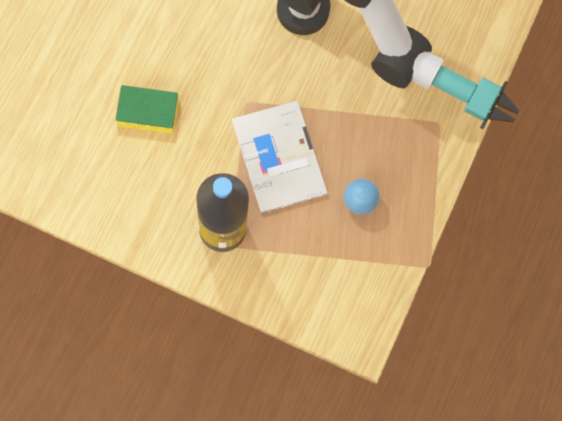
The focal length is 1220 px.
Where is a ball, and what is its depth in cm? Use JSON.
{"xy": [361, 196], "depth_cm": 222.5}
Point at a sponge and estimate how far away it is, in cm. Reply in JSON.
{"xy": [147, 109], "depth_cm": 227.3}
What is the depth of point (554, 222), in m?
2.963
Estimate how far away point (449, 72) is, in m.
2.203
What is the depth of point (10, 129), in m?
2.293
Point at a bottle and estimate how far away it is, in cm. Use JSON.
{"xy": [222, 211], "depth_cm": 200.7}
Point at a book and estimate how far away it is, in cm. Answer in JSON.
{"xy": [279, 157], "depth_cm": 229.0}
